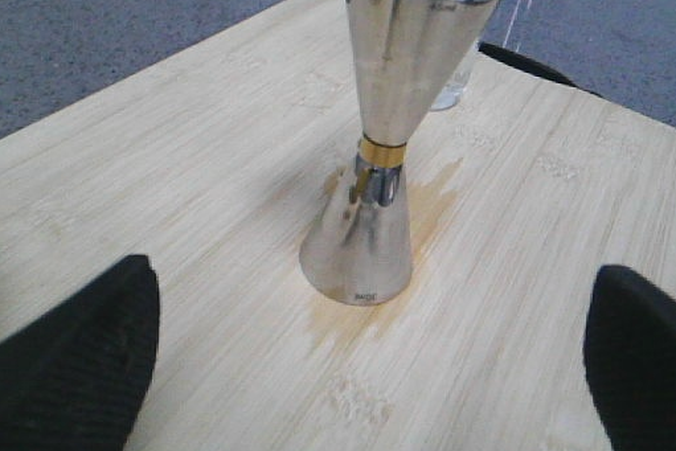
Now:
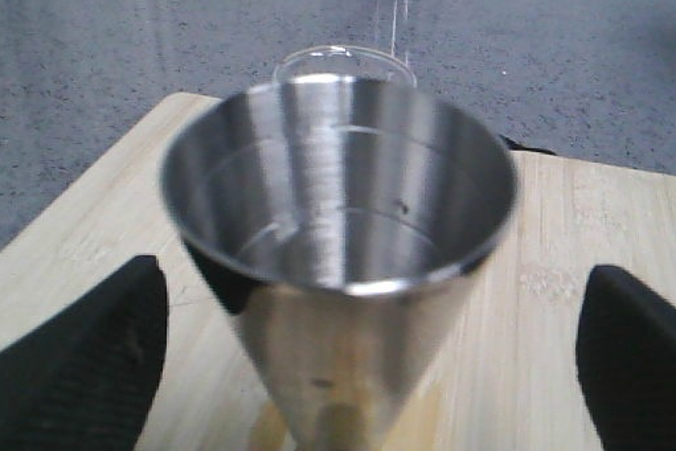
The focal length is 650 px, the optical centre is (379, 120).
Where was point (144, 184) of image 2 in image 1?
[290, 33]
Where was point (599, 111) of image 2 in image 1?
[661, 87]
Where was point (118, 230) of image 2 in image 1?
[268, 54]
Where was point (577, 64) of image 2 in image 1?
[659, 49]
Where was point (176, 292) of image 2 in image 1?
[297, 99]
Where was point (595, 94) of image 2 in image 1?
[664, 74]
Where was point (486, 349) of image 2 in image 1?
[494, 187]
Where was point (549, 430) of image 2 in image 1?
[519, 236]
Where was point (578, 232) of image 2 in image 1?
[595, 146]
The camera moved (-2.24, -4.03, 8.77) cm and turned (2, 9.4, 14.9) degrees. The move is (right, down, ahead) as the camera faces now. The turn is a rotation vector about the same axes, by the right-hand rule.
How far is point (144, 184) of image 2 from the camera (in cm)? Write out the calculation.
Match in image 1: (290, 33)
Lens distortion: small
With the camera's turn undone = (290, 33) rotated by (-2, -9.4, -14.9) degrees = (162, 94)
Shift in y = 94 − 184 = -90 px
Pixels from centre = 94 − 120 = -26 px
Depth = (focal length × move down − pixels from centre × move ahead) / shift = (650 × (-4.03) − (-26) × 8.77) / (-90) = (-2619.5 − (-228.02)) / (-90) = -2391.48 / (-90) = 26.6 cm
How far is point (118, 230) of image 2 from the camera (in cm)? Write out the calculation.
Match in image 1: (268, 54)
Lens distortion: small
With the camera's turn undone = (268, 54) rotated by (-2, -9.4, -14.9) degrees = (145, 120)
Shift in y = 120 − 230 = -110 px
Pixels from centre = 120 − 120 = 0 px
Depth = (focal length × move down − pixels from centre × move ahead) / shift = (650 × (-4.03) − 0 × 8.77) / (-110) = (-2619.5 − 0) / (-110) = -2619.5 / (-110) = 23.8 cm
